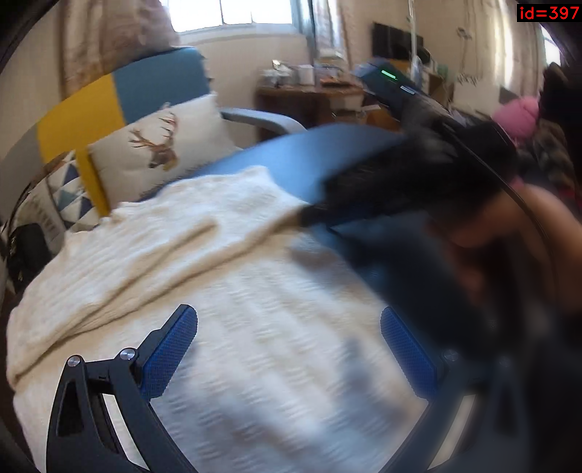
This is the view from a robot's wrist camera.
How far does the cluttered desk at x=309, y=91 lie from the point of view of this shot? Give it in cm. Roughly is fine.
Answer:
87 cm
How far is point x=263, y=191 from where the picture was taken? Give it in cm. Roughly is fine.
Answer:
25 cm
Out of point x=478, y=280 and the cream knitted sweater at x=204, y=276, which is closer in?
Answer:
point x=478, y=280
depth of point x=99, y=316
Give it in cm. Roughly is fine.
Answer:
15 cm
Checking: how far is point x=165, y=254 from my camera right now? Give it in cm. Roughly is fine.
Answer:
20 cm
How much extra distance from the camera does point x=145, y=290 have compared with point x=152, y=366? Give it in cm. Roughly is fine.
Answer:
11 cm
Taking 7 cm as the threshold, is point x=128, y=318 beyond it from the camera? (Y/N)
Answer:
Y
